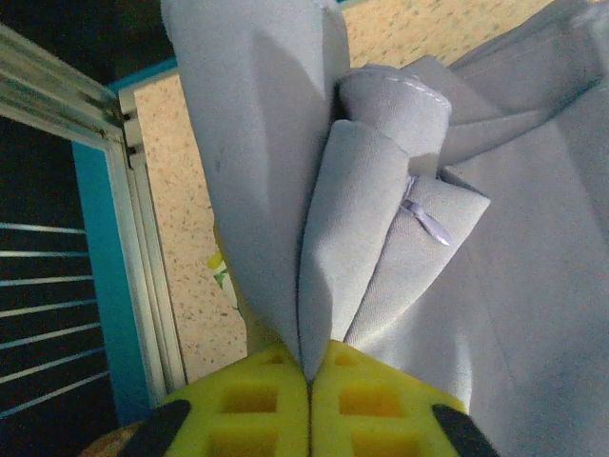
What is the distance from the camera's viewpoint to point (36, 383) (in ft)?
0.739

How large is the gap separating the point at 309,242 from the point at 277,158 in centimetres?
2.2

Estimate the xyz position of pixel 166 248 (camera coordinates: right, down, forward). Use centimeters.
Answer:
(-10.0, 1.5, 26.7)

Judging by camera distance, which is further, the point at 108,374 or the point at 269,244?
the point at 108,374

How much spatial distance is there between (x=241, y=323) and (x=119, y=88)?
0.216 m

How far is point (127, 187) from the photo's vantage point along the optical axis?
0.293 meters

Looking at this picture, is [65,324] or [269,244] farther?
[65,324]

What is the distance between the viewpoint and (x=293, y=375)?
7.3cm

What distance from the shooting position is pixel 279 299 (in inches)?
3.34

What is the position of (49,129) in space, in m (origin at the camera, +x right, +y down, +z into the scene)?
(-0.195, -0.075, 0.281)

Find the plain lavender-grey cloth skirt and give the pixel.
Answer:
[495, 287]

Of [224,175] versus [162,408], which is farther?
[224,175]

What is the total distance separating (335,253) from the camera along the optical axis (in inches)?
3.56

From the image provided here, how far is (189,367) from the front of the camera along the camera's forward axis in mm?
253

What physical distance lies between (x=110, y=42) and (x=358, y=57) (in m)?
0.177

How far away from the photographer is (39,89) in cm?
25.9

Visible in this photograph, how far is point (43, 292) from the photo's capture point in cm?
24.6

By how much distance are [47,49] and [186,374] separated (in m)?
0.249
